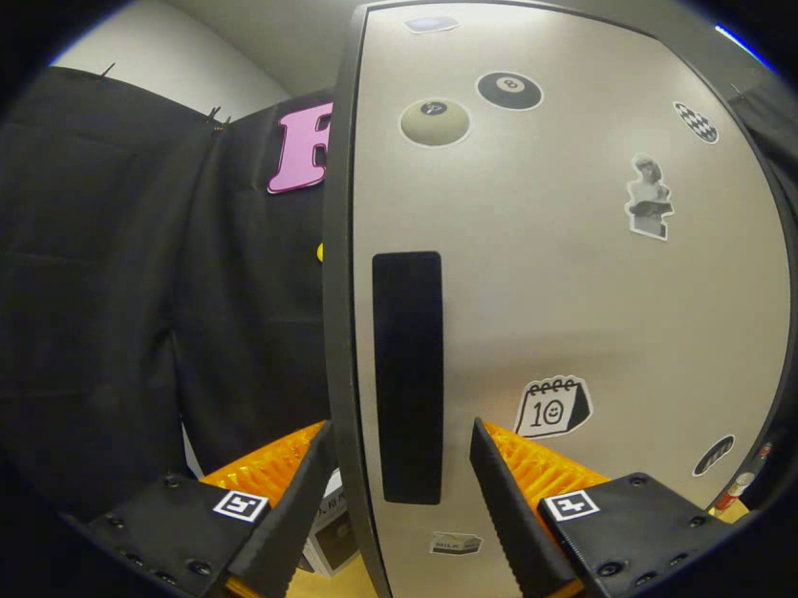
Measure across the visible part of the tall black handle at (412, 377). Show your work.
Actual span ≈ 3.7 cm
Endpoints: (375, 379), (443, 377)
Apparent span = √((443 - 375)² + (379 - 377)²) = 68 px
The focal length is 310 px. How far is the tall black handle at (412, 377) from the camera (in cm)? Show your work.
Depth = focal length × actual span / apparent span = 310 × 3.7 / 68 = 16.9 cm
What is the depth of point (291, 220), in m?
0.704
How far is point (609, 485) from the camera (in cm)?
6.6
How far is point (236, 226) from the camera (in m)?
0.763
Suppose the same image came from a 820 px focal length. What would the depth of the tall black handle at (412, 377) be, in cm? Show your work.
Depth = focal length × actual span / apparent span = 820 × 3.7 / 68 = 44.6 cm
